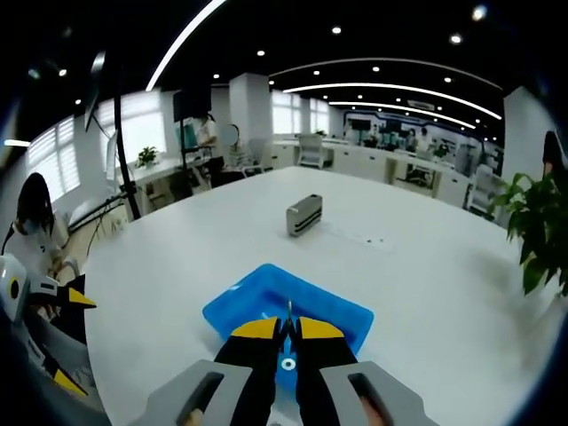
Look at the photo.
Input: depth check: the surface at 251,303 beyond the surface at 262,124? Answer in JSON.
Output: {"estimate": false}
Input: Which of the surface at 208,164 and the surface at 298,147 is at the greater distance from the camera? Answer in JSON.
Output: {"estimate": "surface at 298,147"}
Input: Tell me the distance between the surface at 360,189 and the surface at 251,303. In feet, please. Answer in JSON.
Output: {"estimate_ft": 2.2}
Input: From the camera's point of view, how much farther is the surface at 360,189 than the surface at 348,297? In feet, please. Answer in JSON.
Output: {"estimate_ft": 1.5}
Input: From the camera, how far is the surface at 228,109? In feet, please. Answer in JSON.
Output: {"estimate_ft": 13.0}
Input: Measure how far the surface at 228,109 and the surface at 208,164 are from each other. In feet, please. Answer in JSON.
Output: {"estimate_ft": 9.3}
